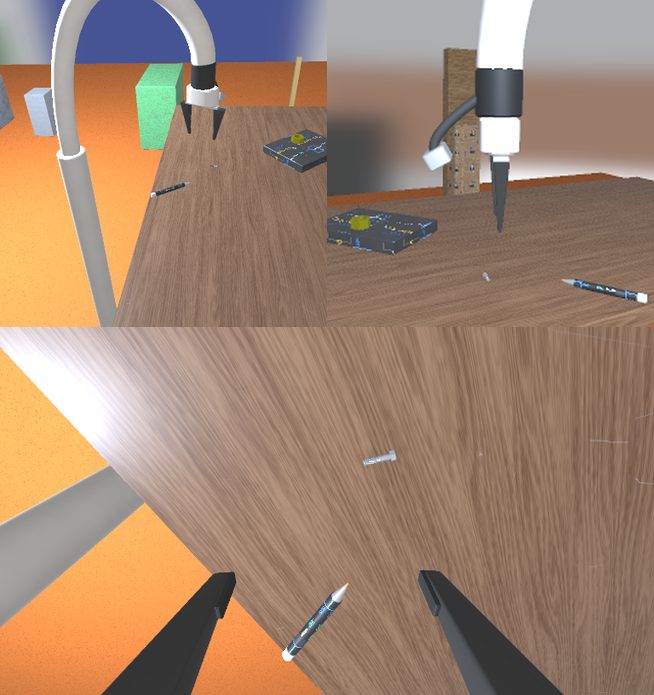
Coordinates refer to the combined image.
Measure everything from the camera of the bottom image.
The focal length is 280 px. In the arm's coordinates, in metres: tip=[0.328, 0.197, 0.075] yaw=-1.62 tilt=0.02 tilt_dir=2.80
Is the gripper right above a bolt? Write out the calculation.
Bolt: pixel (381, 458)
Where the gripper would land: (325, 474)
Error right in the image ≈ 0.035 m
Error up in the image ≈ 0.014 m
Image right, in the arm's axes = (cos(yaw), sin(yaw)) = (cos(-1.62), sin(-1.62)) = (-0.049, -0.999)
Image up, in the arm's axes = (-sin(yaw), cos(yaw)) = (0.999, -0.049)
Move = error right × image right + error up × image up = 0.035 × (-0.049, -0.999) + 0.014 × (0.999, -0.049) = (0.012, -0.036) m
New position = tip + move = (0.328, 0.197) + (0.012, -0.036) = (0.340, 0.161) m
Length of the move = √(0.012² + (-0.036)²) = 0.038 m
Lined up (within 0.02 m)? 0.038 ≥ 0.02, so no
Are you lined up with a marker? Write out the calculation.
Marker: pixel (315, 622)
Where the gripper would land: (325, 474)
Error right in the image ≈ -0.009 m
Error up in the image ≈ -0.140 m
Image right, in the arm's axes = (cos(yaw), sin(yaw)) = (cos(-1.62), sin(-1.62)) = (-0.049, -0.999)
Image up, in the arm's axes = (-sin(yaw), cos(yaw)) = (0.999, -0.049)
Move = error right × image right + error up × image up = -0.009 × (-0.049, -0.999) + (-0.140) × (0.999, -0.049) = (-0.139, 0.016) m
New position = tip + move = (0.328, 0.197) + (-0.139, 0.016) = (0.189, 0.213) m
Length of the move = √((-0.139)² + 0.016²) = 0.140 m
Lined up (within 0.02 m)? 0.140 ≥ 0.02, so no
